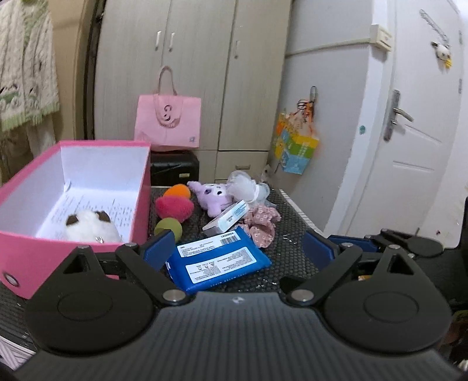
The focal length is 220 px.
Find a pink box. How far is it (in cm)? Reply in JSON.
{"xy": [77, 175], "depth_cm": 36.5}
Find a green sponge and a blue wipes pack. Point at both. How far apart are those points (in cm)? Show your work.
Green sponge: pixel (169, 222), depth ≈ 30.3 cm
Blue wipes pack: pixel (208, 262), depth ≈ 27.4 cm
Offset across the image ≈ 7.6 cm
Depth offset = 30.3 − 27.4 = 2.9 cm
Straight-line distance = √(offset across the image² + depth offset²) = √(7.6² + 2.9²) = 8.1 cm
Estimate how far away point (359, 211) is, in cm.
88.3
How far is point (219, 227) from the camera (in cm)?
31.3
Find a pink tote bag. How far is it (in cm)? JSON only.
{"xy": [168, 121], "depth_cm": 96.8}
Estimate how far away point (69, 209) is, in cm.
31.7
